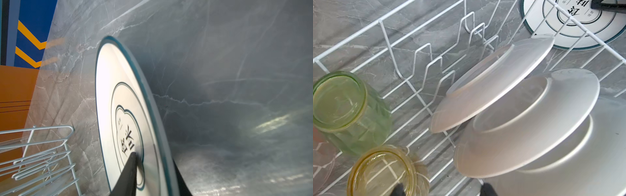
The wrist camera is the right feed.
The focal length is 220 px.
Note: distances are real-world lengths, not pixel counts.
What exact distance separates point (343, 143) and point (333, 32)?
0.741ft

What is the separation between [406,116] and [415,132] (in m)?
0.03

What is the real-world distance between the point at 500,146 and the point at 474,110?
4.2 cm

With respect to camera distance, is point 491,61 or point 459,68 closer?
point 491,61

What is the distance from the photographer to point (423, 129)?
13.42 inches

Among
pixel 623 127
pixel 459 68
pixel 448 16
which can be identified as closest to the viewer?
pixel 623 127

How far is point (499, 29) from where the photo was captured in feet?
1.36

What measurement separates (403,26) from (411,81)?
106 millimetres

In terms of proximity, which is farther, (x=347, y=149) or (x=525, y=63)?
(x=347, y=149)

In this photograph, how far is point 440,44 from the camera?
39.1 centimetres

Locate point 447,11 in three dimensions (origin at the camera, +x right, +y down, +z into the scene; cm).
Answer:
(-4.4, -15.6, 41.6)

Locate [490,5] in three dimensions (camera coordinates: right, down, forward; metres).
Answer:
(0.039, -0.173, 0.435)

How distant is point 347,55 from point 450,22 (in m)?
0.20

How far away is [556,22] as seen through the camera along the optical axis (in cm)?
43.1

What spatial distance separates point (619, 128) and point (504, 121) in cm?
9.8

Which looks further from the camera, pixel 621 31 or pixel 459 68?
pixel 621 31

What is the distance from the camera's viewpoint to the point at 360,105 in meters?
0.23

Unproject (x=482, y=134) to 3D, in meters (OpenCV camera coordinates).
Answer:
(0.011, 0.035, 0.248)

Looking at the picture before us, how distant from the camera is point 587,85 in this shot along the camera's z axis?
0.736 ft

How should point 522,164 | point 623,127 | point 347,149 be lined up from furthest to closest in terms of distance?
point 347,149
point 623,127
point 522,164

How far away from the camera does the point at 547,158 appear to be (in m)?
0.23

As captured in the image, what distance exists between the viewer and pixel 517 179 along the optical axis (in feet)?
0.79

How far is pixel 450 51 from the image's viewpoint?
0.39 metres
